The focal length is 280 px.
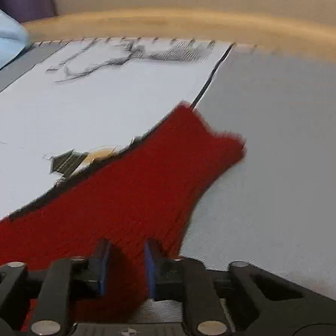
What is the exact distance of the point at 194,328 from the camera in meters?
0.06

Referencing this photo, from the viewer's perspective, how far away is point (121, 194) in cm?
18.5

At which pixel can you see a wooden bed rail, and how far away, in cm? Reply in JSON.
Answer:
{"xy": [207, 21], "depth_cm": 41.7}

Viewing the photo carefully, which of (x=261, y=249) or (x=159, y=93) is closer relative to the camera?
(x=261, y=249)

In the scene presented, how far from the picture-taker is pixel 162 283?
88mm

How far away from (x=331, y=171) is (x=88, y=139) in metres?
0.22

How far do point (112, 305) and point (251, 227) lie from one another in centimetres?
9.9

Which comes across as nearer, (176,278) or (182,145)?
(176,278)

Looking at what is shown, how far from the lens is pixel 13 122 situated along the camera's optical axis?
0.30 m

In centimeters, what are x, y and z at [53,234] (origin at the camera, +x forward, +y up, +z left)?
(15.5, -3.9, 6.8)

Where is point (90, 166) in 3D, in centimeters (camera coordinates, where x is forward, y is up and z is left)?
(22.4, 0.1, 6.3)

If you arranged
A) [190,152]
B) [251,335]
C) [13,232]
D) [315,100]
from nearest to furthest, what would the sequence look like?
1. [251,335]
2. [13,232]
3. [190,152]
4. [315,100]

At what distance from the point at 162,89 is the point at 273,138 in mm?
144

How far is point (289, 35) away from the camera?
0.37m

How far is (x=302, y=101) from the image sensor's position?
0.28 metres

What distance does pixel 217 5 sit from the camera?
2.344ft

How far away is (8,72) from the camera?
456 mm

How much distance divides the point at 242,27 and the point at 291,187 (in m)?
0.31
